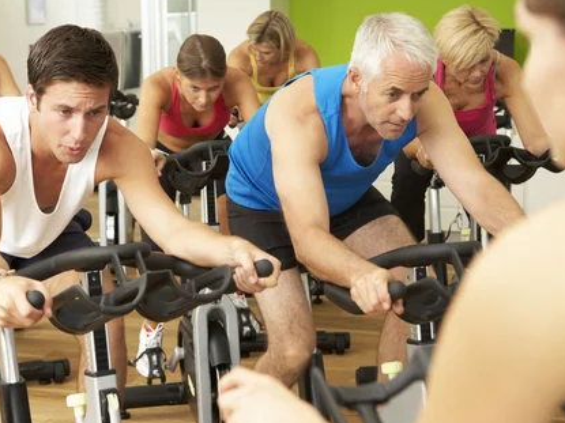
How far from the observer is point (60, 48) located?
2.30 m

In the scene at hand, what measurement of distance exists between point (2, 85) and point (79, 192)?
3288 mm

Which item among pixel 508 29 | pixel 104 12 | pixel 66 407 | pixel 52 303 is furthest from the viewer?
pixel 104 12

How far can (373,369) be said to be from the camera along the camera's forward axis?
3750mm

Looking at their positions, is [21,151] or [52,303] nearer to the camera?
[52,303]

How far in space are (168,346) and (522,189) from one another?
8.66 ft

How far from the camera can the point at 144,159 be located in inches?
102

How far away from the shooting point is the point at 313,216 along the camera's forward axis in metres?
2.40

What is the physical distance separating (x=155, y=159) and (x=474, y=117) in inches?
55.3

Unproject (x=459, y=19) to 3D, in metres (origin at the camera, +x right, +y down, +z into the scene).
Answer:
(0.64, -0.69, 3.74)

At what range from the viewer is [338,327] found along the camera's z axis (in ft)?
15.3

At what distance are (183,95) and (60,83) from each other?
187 centimetres

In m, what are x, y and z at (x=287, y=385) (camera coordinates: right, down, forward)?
(0.01, 0.46, 2.72)

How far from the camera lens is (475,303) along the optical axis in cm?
68

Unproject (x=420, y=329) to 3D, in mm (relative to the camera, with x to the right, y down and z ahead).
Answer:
(290, 250, 2189)

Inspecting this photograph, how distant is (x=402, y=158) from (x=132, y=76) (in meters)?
4.56

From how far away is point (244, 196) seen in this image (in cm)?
299

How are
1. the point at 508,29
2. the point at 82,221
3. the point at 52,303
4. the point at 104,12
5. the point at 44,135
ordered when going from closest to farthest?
the point at 52,303 → the point at 44,135 → the point at 82,221 → the point at 508,29 → the point at 104,12

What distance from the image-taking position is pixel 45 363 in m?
3.85

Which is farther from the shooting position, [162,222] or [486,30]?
[486,30]

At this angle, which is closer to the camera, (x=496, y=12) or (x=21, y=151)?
(x=21, y=151)

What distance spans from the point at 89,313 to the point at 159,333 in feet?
5.69

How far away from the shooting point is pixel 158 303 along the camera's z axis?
6.30ft
